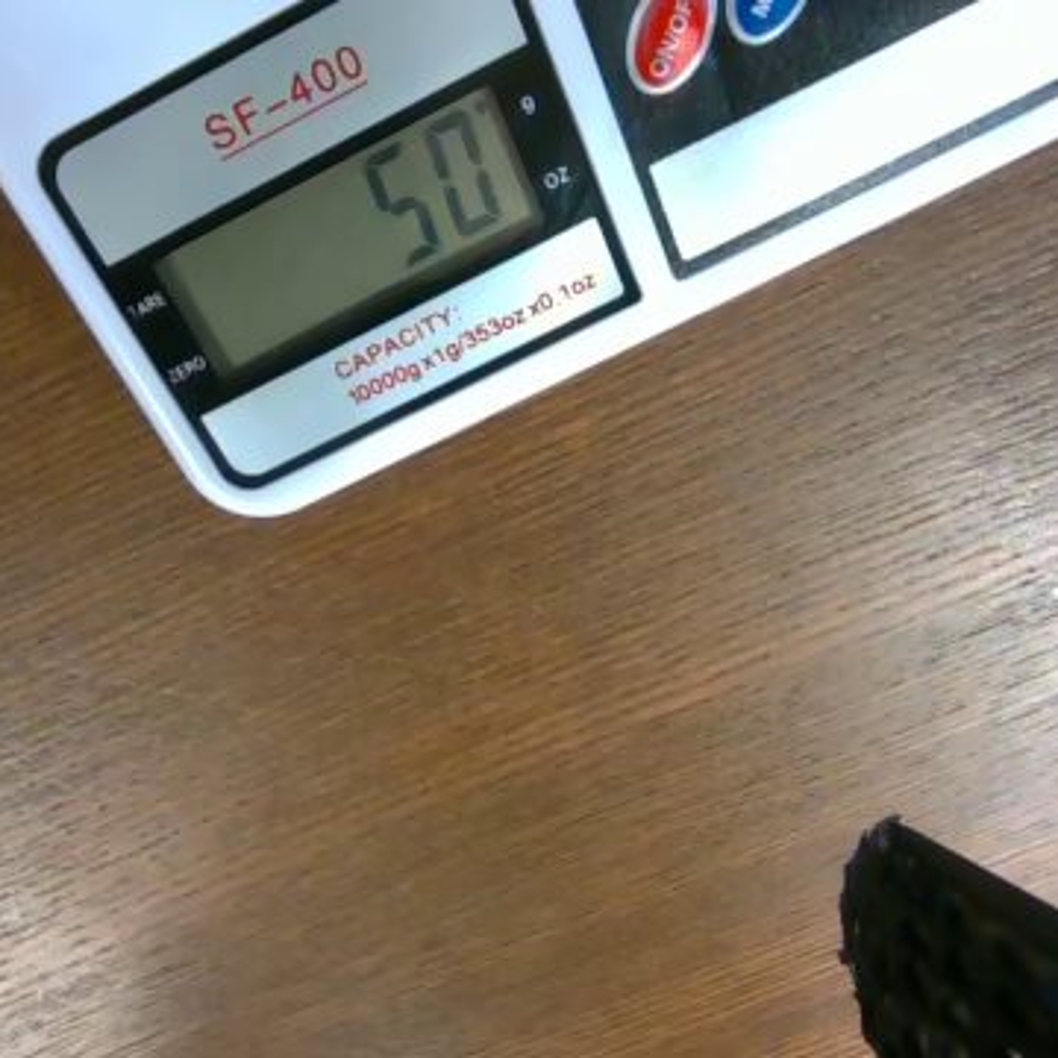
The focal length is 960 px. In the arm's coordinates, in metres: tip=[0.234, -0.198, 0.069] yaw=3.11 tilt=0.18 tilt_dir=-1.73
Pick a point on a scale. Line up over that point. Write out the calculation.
Scale: pixel (377, 204)
Where the gripper would land: (405, 596)
Gap right in the picture ~ -0.004 m
Gap up in the picture ~ 0.066 m
Picture right, in the arm's axes = (cos(yaw), sin(yaw)) = (cos(3.11), sin(3.11)) = (-1.000, 0.032)
Picture up, in the arm's axes = (-sin(yaw), cos(yaw)) = (-0.032, -1.000)
Move = gap right * picture right + gap up * picture up = -0.004 * (-1.000, 0.032) + 0.066 * (-0.032, -1.000) = (0.002, -0.066) m
Goal = tip + move = (0.234, -0.198) + (0.002, -0.066) = (0.236, -0.264) m
Distance to move = sqrt(0.002**2 + (-0.066)**2) = 0.066 m
Lined up before moving (within 0.02 m)? 0.066 >= 0.02, so no
